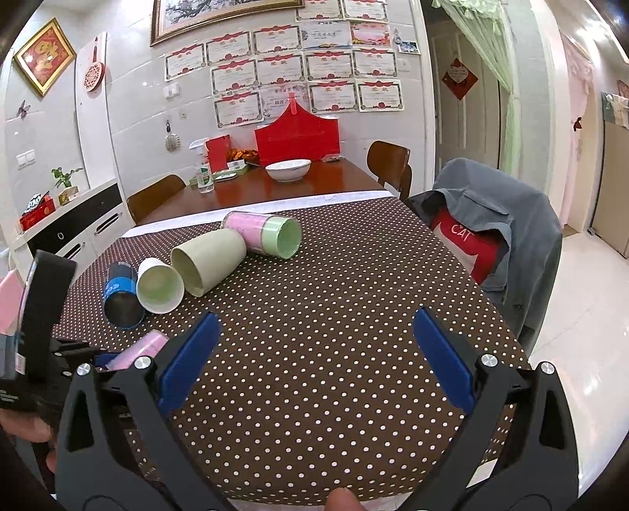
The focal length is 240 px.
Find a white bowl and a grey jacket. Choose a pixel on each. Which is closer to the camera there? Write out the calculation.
White bowl: pixel (287, 171), depth ≈ 80.8 cm
Grey jacket: pixel (481, 197), depth ≈ 53.8 cm
Comparison: 53.8 < 80.8
Answer: grey jacket
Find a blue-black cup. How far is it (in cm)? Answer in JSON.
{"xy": [123, 309], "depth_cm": 26.1}
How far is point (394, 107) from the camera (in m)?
1.24
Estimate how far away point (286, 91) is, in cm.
116.4
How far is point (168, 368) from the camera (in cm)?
6.5
